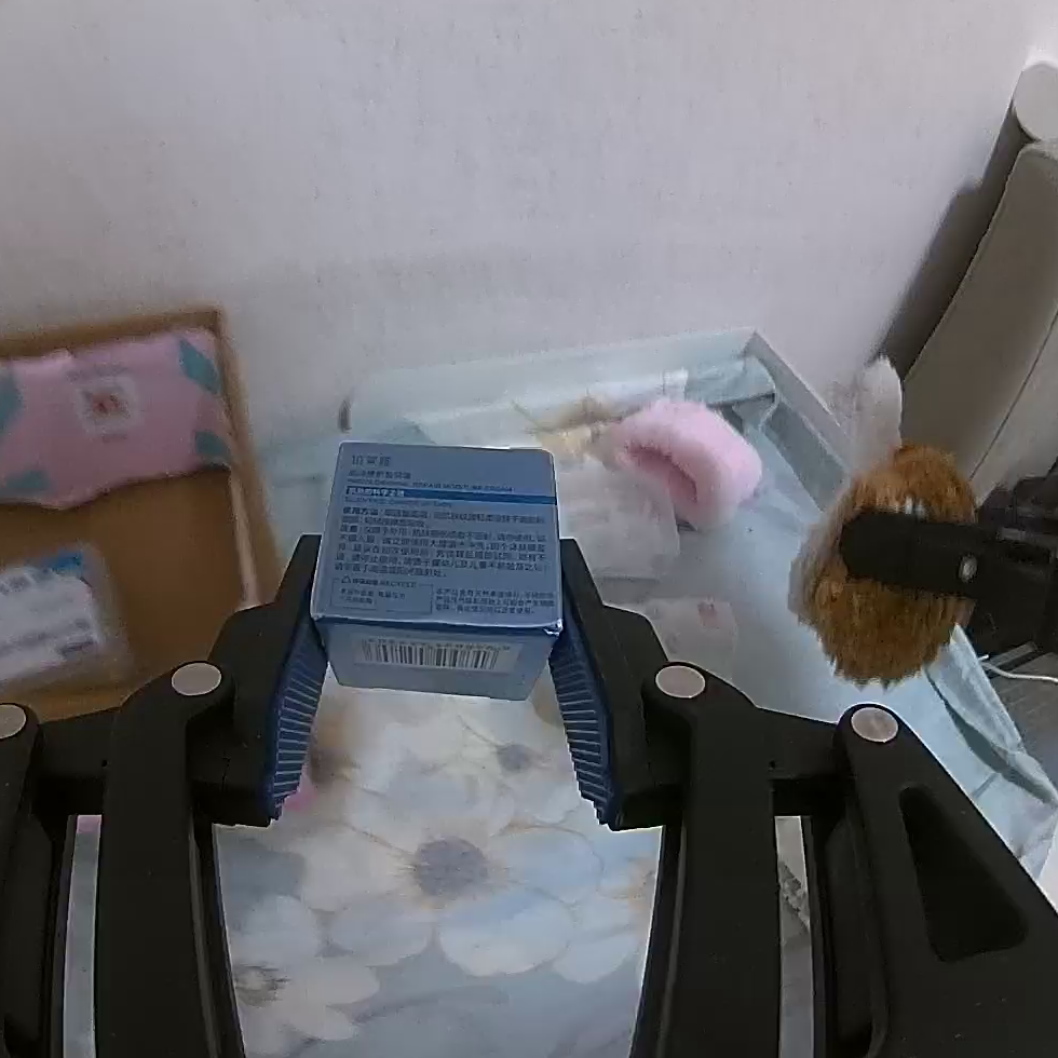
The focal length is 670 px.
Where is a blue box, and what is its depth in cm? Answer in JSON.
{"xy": [435, 593], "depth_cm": 9.9}
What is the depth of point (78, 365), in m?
0.26
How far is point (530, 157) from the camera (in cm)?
26.7
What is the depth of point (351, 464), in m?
0.11
